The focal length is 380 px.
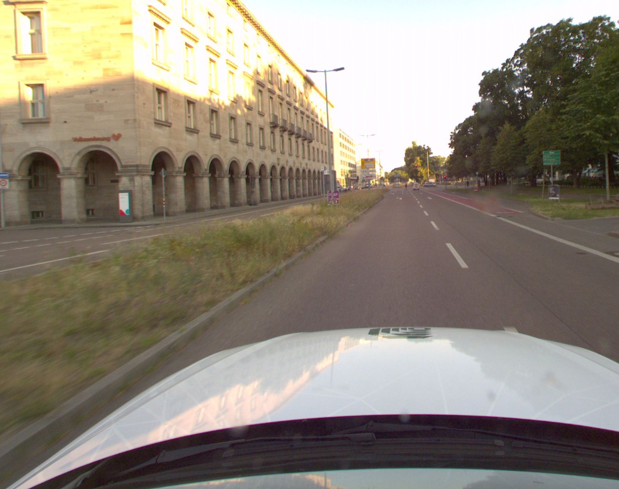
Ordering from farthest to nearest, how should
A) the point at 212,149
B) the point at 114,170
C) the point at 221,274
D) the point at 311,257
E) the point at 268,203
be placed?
the point at 268,203 > the point at 212,149 > the point at 114,170 > the point at 311,257 > the point at 221,274

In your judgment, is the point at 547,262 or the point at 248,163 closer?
the point at 547,262

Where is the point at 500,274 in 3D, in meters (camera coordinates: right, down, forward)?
(3.27, 0.55, 6.15)

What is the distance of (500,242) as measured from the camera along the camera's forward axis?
9.26 m

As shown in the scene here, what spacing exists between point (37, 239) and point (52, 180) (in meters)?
13.2

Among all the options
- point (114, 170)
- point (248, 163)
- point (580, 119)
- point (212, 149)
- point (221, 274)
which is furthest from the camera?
point (248, 163)

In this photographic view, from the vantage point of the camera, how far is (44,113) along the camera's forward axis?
85.7 feet

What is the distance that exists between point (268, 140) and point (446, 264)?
42.3 meters

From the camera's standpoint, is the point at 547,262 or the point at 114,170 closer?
the point at 547,262

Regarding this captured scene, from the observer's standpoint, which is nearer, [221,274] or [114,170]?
[221,274]

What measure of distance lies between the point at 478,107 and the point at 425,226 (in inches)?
1562

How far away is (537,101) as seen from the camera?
33.8 meters

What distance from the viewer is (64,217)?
102 feet

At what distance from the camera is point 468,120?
69649mm

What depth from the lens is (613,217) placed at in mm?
13090

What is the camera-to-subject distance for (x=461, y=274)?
20.6 ft

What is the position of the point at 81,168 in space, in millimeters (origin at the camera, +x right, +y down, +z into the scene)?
(-13591, -4882, 26829)

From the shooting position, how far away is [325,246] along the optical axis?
10057mm

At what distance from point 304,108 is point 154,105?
129ft

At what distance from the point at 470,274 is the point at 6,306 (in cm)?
638

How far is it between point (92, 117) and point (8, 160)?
583 centimetres

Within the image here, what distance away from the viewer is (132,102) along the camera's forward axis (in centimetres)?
2486

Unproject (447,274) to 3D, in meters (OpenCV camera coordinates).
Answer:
(2.38, 0.54, 6.38)
